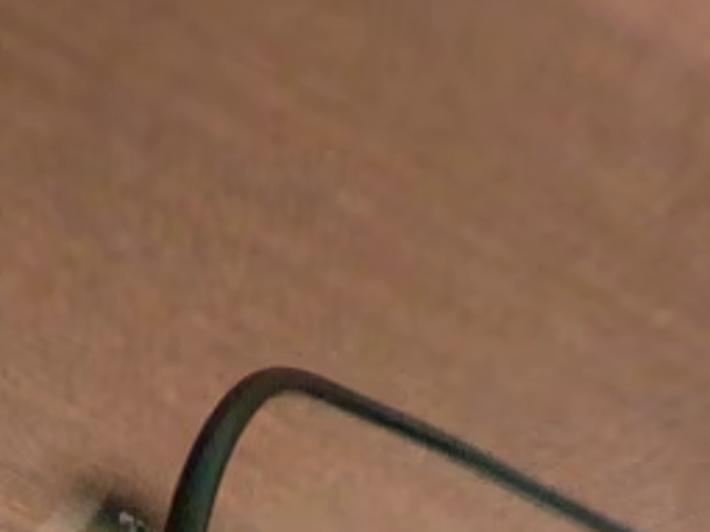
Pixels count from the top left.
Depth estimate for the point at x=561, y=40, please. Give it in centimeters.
32.8 centimeters.
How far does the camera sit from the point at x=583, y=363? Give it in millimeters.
Roughly 321 millimeters.
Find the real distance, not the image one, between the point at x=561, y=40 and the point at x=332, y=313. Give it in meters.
Roughly 0.121 meters in a straight line.
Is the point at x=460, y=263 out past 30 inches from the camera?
No
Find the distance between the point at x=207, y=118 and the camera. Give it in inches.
Approximately 12.3 inches.
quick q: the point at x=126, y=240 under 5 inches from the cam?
No
